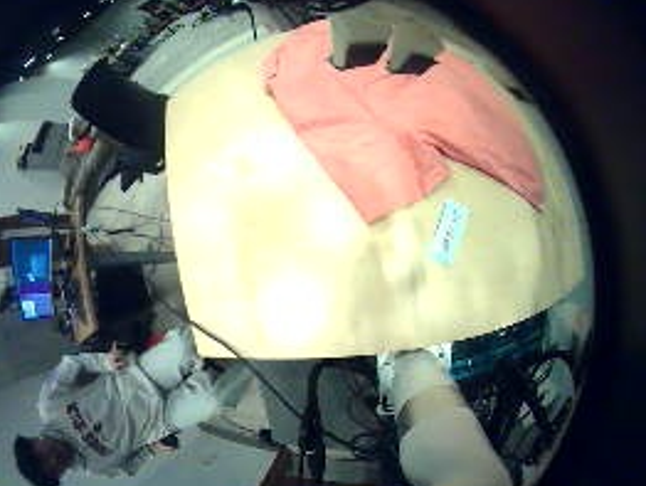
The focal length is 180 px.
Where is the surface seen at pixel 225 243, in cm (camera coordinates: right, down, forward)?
(-17.0, -0.7, 30.2)

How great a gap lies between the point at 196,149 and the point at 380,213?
390 mm

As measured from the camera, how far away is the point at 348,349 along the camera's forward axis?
0.255m

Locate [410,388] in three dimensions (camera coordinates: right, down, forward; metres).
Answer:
(0.122, 0.163, 0.179)

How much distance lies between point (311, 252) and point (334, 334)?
0.128 m

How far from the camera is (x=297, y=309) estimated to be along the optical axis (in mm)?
272

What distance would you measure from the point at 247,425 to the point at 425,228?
1.823m

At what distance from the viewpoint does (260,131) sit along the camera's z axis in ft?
1.027

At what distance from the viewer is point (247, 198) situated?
303 millimetres

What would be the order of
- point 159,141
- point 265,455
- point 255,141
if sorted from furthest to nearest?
point 265,455 > point 159,141 > point 255,141

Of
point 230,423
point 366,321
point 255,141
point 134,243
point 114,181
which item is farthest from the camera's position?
point 114,181

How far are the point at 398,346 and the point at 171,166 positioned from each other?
592mm

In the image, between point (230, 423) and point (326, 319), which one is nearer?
point (326, 319)

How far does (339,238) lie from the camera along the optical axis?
0.276 metres

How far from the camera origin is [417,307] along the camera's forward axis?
25.1cm

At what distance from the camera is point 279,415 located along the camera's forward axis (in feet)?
1.333

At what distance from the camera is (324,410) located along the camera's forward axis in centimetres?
41.9

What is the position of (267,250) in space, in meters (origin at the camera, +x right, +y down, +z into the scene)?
(-0.087, 0.010, 0.288)

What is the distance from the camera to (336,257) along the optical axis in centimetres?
27.3

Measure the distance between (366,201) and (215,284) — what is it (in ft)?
0.957

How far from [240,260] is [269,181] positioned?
0.467 feet

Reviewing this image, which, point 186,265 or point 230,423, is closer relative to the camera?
point 186,265

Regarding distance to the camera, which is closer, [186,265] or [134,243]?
[186,265]
